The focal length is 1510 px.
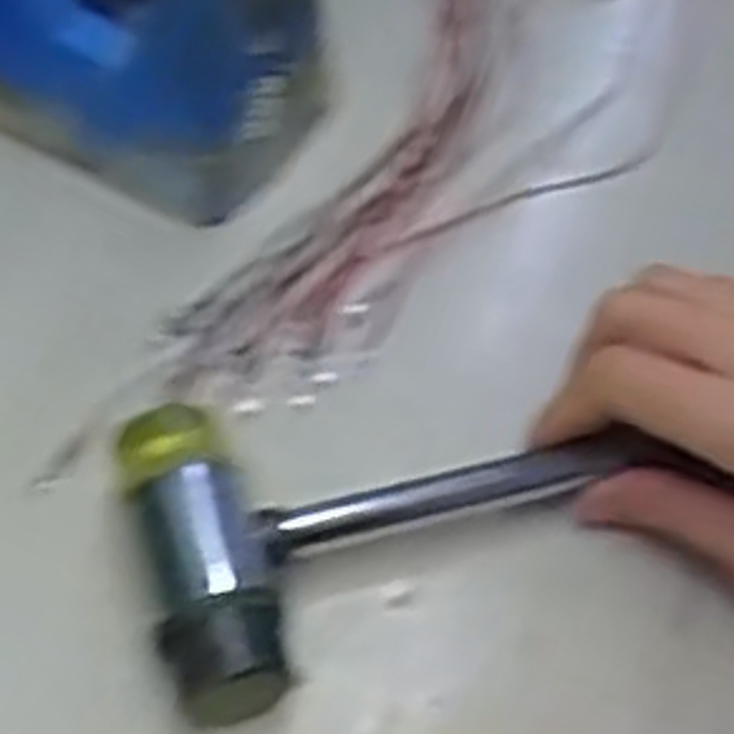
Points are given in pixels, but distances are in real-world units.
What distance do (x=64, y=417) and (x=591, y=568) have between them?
0.15 metres

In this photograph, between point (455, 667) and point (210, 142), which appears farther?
point (210, 142)

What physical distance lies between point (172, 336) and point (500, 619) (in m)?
0.12

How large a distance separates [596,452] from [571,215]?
0.10 metres

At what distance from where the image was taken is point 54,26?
0.44 m

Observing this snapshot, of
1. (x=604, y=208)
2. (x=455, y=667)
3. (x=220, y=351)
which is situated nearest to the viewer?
(x=455, y=667)

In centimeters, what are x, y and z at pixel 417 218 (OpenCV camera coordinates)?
(1.5, -4.6, 46.8)

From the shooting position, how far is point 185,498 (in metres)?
0.38

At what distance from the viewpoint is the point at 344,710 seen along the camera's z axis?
1.271 feet

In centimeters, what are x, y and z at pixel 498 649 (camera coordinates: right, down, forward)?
(3.3, 7.3, 39.7)

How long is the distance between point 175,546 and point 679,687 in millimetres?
134

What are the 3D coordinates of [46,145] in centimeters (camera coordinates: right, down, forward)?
(-10.2, -7.1, 47.3)

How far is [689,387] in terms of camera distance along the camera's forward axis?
1.262ft

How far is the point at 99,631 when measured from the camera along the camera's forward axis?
389 millimetres

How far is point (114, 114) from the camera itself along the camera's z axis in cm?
45.2

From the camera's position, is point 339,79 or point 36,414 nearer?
point 36,414

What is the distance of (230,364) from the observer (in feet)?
1.43

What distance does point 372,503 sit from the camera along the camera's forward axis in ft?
1.30

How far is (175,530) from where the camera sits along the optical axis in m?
0.37

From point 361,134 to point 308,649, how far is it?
0.587ft

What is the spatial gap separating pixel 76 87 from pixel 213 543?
159mm

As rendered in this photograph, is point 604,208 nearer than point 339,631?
No

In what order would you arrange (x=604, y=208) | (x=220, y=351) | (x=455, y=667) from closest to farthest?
(x=455, y=667) < (x=220, y=351) < (x=604, y=208)
